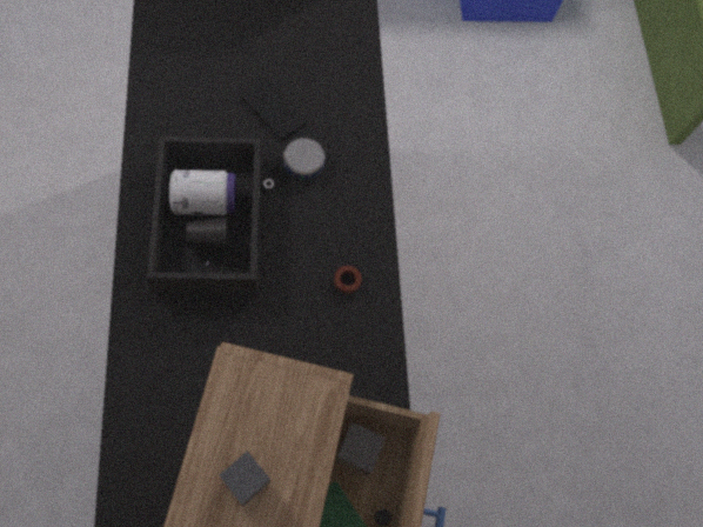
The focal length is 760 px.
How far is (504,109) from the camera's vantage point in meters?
2.818

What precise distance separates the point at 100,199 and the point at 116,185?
2.89 inches

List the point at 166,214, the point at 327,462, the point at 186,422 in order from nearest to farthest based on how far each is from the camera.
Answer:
1. the point at 327,462
2. the point at 186,422
3. the point at 166,214

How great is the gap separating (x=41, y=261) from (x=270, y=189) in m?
1.224

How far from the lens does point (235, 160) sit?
1581 mm

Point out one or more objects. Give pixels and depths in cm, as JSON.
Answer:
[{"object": "jar", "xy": [202, 192], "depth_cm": 145.8}, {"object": "block", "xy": [245, 478], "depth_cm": 86.9}, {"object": "can", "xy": [303, 159], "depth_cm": 156.0}]

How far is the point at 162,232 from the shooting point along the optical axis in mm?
1503

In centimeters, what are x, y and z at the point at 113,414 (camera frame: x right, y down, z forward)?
(-43.1, 27.3, 137.8)

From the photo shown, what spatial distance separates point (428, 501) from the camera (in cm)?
229.6

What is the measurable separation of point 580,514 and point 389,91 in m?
1.562

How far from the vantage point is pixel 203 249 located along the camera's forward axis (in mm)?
1504

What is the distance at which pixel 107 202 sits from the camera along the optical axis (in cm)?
254.0

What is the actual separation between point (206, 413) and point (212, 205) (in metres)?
0.621

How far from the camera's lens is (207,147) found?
60.23 inches

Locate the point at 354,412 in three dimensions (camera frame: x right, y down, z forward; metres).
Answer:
(0.004, 0.201, 1.039)

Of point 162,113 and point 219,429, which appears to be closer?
point 219,429

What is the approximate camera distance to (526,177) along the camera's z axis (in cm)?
272.3

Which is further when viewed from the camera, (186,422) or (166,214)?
(166,214)
